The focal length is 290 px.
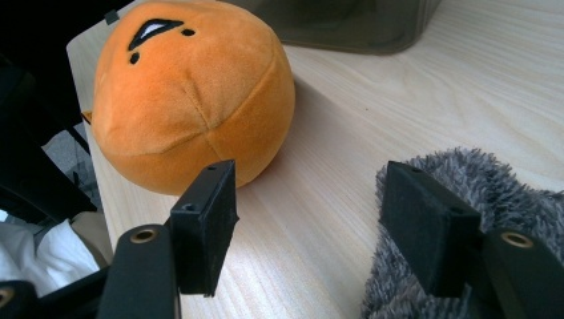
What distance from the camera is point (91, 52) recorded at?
0.42m

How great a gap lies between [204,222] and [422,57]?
21.8 cm

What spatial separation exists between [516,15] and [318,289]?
0.25 m

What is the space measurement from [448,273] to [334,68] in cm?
20.3

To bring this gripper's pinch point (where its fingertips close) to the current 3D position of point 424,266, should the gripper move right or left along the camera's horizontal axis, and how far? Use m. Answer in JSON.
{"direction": "right", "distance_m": 0.028}

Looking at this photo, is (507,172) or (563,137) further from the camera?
(563,137)

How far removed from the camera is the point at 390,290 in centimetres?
12.8

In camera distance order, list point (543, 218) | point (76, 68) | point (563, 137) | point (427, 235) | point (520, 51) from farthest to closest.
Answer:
point (76, 68) > point (520, 51) > point (563, 137) > point (543, 218) > point (427, 235)

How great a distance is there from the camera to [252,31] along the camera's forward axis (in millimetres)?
146

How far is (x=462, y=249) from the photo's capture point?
0.221 feet

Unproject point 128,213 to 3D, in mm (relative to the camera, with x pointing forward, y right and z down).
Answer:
(221, -118, 41)

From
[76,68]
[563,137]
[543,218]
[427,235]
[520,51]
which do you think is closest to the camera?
[427,235]

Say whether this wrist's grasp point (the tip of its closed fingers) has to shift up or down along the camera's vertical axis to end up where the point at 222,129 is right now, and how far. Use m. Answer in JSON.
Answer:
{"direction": "up", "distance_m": 0.020}

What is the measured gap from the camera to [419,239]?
0.254 ft

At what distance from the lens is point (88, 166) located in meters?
1.40

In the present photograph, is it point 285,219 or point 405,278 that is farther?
point 285,219

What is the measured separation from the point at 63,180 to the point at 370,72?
472 millimetres

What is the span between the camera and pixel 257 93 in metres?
0.14

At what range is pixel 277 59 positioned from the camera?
0.15m

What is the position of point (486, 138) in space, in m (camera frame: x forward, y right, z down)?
(0.170, 0.121, -0.012)

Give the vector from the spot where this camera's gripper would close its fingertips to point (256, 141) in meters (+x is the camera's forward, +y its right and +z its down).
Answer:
(0.035, -0.022, -0.016)

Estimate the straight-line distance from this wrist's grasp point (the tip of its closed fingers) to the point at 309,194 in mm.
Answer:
74

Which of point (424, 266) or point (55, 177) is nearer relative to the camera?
point (424, 266)

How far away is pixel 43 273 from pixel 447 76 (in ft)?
1.29

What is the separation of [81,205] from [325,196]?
1.540 ft

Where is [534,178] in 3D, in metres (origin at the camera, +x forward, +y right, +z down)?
(0.150, 0.131, 0.010)

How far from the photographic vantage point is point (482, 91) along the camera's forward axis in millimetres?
189
